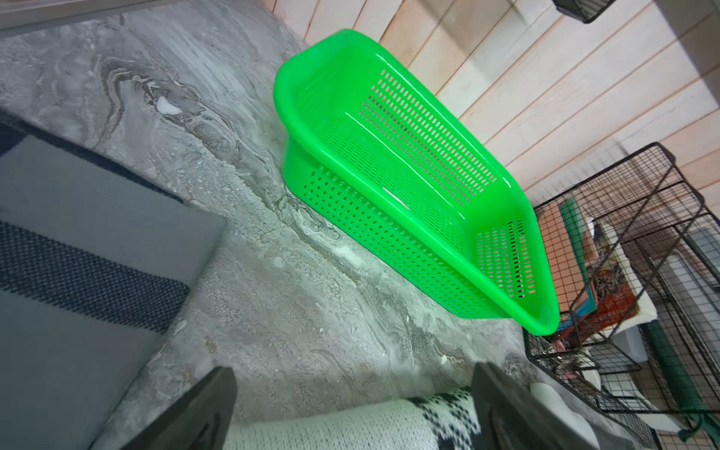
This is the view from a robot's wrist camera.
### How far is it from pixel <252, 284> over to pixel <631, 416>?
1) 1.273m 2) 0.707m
2

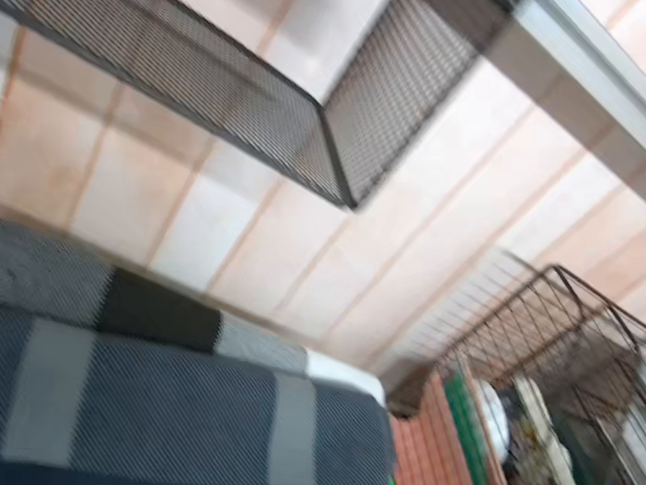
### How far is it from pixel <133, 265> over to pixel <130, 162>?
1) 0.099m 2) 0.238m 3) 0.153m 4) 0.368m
1

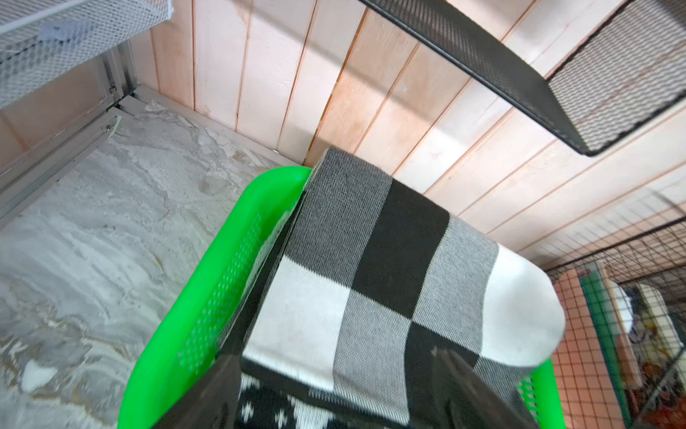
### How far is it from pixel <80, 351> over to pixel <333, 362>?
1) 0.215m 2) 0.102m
1

